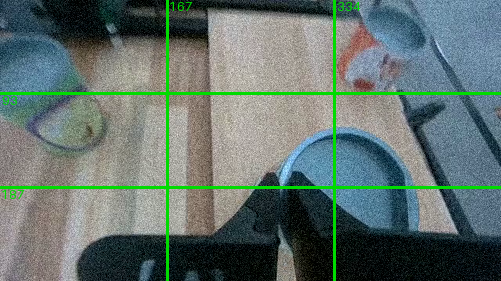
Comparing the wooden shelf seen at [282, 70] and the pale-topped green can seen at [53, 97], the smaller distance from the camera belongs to the pale-topped green can.
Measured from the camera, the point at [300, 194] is 0.08 meters away.
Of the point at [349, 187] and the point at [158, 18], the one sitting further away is the point at [158, 18].
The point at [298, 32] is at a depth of 0.26 meters.
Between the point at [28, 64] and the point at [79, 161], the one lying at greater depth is the point at [79, 161].
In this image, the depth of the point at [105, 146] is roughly 0.23 meters.
